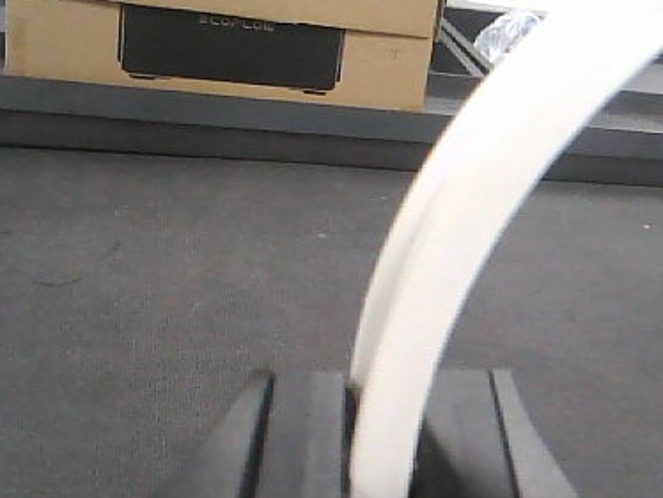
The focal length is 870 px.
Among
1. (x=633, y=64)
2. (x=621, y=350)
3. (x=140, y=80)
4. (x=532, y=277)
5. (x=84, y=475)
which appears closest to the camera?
(x=633, y=64)

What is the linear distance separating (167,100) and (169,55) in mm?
51

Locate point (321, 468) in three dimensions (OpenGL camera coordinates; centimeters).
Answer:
(-0.1, -2.3, -9.3)

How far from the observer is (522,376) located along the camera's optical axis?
2.364 ft

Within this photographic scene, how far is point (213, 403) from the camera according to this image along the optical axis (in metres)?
0.643

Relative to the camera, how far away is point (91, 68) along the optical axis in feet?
3.196

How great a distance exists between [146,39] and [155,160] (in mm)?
135

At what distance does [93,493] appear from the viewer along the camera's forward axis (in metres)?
0.554

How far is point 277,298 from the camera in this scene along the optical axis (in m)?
0.774

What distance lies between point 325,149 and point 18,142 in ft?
1.126

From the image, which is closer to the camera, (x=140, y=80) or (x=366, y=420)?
(x=366, y=420)

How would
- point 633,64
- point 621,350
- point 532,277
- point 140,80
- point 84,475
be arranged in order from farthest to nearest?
point 140,80, point 532,277, point 621,350, point 84,475, point 633,64

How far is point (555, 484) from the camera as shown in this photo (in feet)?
0.303

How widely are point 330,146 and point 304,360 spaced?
41.0 cm

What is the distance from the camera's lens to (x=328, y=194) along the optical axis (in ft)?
3.208

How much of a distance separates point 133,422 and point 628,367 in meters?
0.411

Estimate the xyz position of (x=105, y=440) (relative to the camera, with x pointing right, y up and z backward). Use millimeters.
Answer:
(-147, -124, -595)

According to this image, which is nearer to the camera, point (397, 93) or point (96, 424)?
point (96, 424)

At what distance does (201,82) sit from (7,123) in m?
0.211

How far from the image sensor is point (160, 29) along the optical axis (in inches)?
38.16

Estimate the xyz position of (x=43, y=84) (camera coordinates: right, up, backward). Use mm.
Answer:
(-308, 177, -947)

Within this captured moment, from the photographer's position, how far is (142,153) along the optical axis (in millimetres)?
1011
